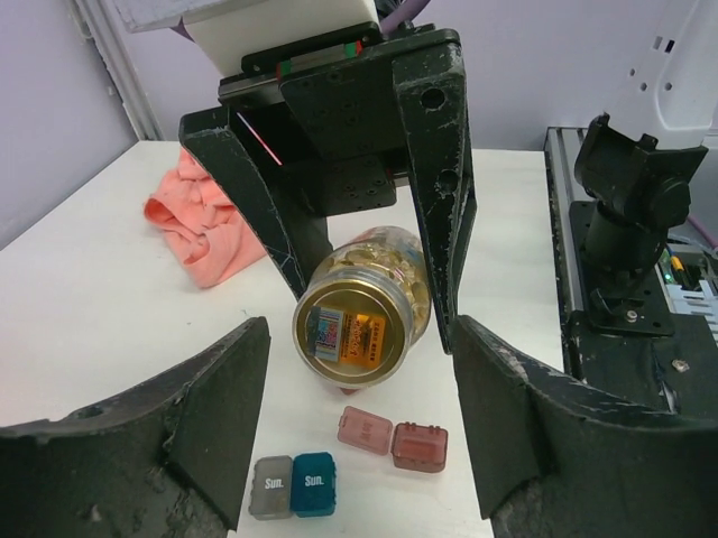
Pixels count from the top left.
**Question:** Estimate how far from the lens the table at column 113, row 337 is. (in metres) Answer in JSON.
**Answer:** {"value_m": 0.443}

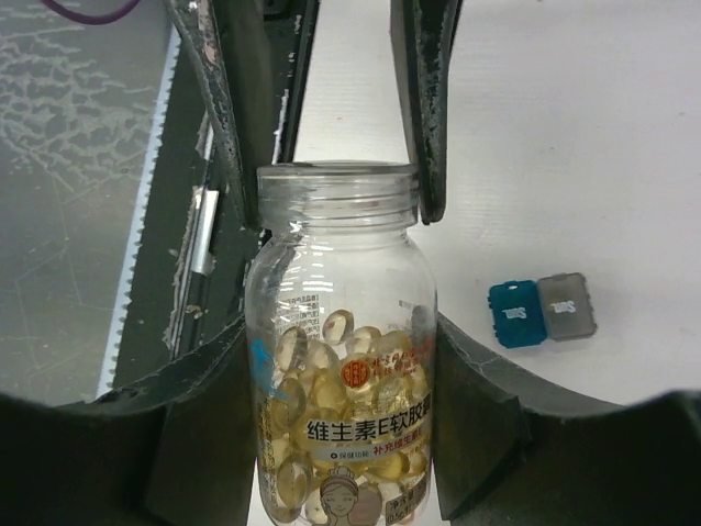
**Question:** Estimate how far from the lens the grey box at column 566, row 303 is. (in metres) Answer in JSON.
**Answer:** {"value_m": 0.256}

